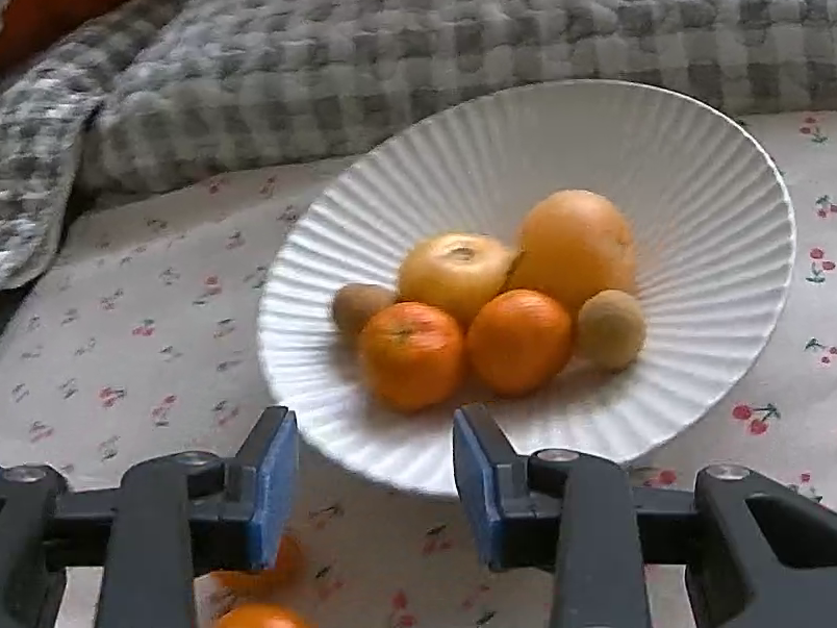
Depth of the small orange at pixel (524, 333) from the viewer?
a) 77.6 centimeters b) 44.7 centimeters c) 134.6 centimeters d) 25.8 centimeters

d) 25.8 centimeters

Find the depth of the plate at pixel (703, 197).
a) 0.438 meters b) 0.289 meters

b) 0.289 meters

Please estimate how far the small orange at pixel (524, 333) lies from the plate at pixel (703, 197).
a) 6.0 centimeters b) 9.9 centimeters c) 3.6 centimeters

b) 9.9 centimeters

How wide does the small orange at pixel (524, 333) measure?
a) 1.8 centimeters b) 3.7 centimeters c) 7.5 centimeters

b) 3.7 centimeters

